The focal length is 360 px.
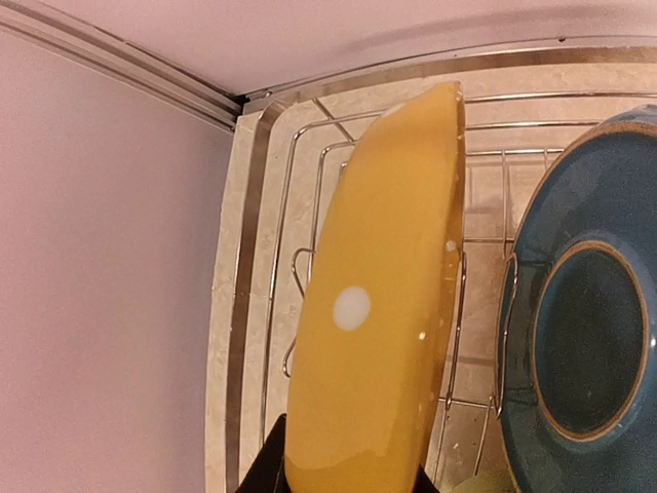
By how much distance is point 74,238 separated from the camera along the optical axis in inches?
11.44

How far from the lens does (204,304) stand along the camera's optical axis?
1.408 feet

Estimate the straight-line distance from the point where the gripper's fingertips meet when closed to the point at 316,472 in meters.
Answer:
0.039

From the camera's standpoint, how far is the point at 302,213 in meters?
0.343

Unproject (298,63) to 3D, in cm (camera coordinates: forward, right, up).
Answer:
(35.9, -3.4, 19.9)

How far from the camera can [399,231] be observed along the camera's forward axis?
0.064 metres

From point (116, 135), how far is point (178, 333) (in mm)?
235

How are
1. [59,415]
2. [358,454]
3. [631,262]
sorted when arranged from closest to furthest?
[358,454] → [631,262] → [59,415]

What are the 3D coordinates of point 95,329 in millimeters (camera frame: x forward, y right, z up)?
(308, -236, -83)

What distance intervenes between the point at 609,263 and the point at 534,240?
2.38 inches

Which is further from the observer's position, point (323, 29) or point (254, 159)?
point (323, 29)

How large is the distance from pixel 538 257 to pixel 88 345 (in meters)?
0.383

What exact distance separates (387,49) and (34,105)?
347 millimetres

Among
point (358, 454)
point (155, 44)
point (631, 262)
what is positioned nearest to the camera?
point (358, 454)

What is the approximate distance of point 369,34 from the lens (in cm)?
29.7

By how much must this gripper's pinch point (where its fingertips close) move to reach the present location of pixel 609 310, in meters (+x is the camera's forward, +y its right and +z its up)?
(0.008, 0.099, 0.028)

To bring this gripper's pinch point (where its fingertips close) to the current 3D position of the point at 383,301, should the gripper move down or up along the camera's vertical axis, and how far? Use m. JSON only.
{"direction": "up", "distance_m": 0.041}

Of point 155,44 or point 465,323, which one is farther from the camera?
point 155,44

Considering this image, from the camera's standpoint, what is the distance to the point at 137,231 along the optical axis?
352mm

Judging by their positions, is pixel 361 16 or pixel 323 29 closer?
pixel 361 16

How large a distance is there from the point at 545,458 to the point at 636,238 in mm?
100

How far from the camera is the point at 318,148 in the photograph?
0.345 meters

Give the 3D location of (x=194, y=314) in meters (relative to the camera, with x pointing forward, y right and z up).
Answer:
(0.416, -0.164, -0.082)

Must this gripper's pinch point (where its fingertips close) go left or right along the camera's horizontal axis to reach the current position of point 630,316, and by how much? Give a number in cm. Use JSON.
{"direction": "right", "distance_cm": 9.8}

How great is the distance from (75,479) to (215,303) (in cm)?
26.4

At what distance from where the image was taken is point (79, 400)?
0.283 m

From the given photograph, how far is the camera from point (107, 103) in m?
0.312
